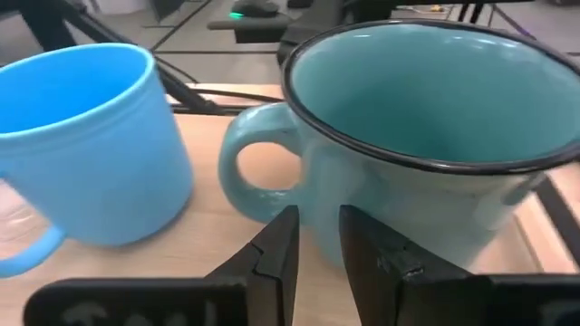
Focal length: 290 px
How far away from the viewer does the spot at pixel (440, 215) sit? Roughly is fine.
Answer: 10 centimeters
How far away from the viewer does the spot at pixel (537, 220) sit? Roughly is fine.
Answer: 17 centimeters
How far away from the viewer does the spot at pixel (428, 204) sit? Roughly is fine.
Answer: 9 centimeters
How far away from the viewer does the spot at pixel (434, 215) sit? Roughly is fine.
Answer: 10 centimeters
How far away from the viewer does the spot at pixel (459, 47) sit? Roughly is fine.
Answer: 14 centimeters
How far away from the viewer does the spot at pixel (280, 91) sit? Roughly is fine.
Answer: 56 centimeters
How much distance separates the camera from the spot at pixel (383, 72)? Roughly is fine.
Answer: 16 centimeters
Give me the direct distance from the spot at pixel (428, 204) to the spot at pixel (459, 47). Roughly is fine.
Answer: 9 centimeters
